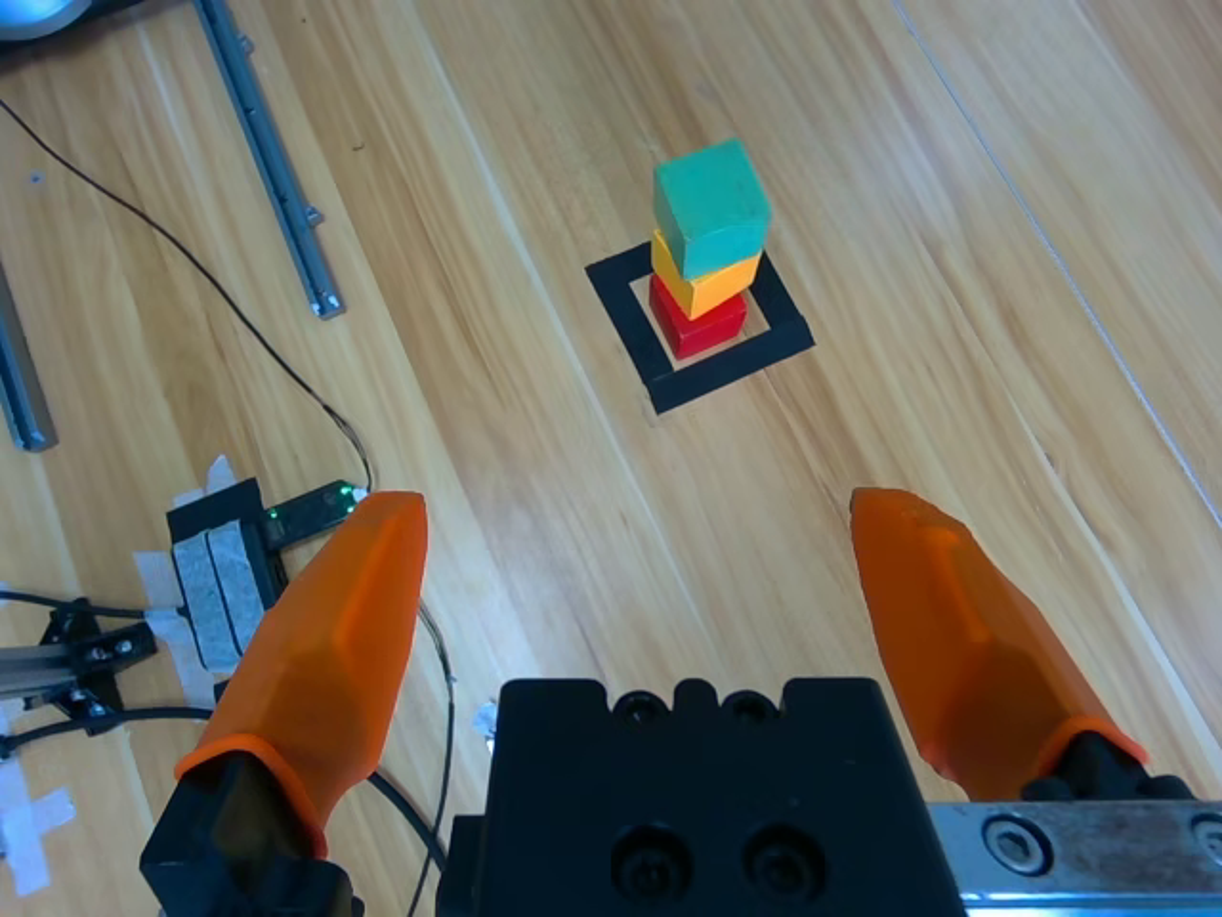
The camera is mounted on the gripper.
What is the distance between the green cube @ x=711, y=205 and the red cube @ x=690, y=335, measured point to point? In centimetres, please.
9.6 centimetres
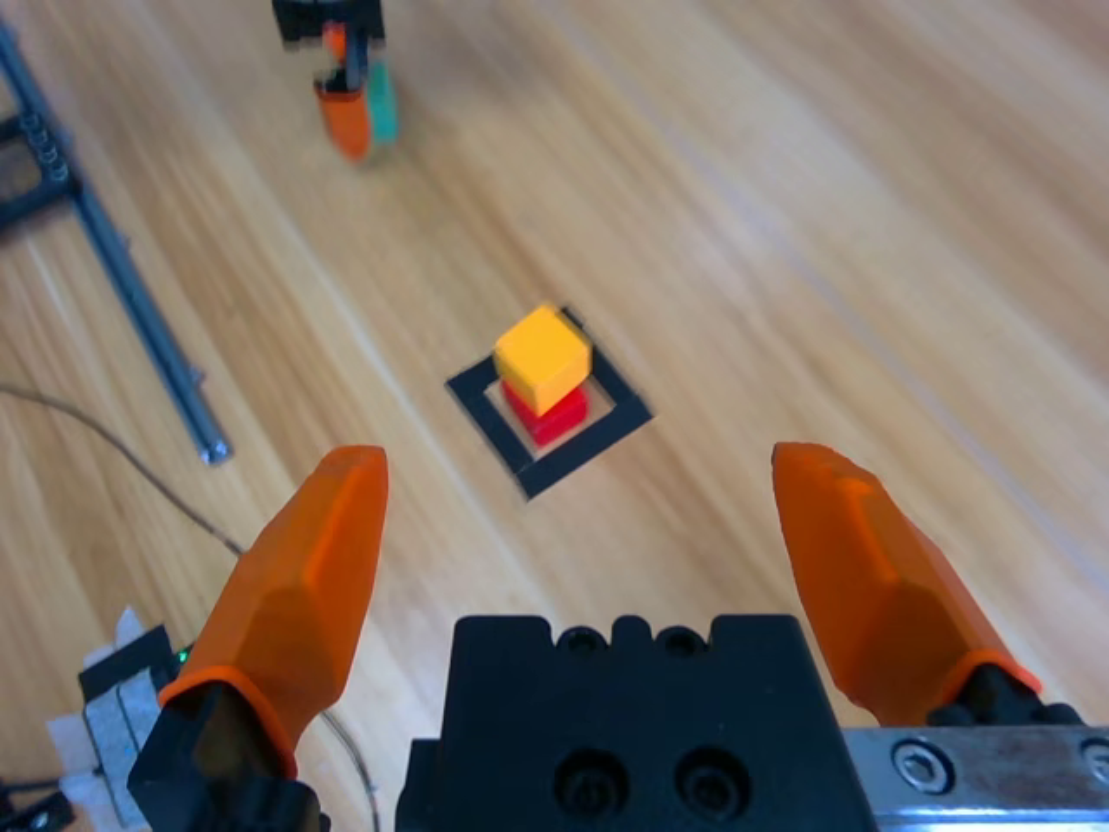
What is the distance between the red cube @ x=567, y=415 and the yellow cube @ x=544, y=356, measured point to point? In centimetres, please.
6.1 centimetres
